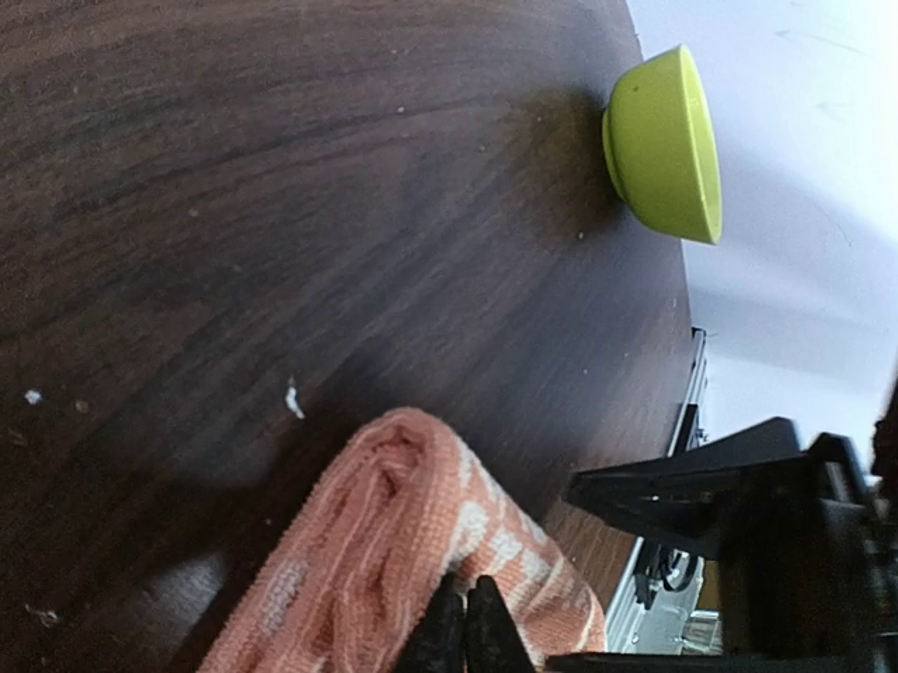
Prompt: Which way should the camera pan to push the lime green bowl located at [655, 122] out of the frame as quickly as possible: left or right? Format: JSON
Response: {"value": "left"}

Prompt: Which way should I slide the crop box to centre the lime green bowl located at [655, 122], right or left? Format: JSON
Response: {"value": "right"}

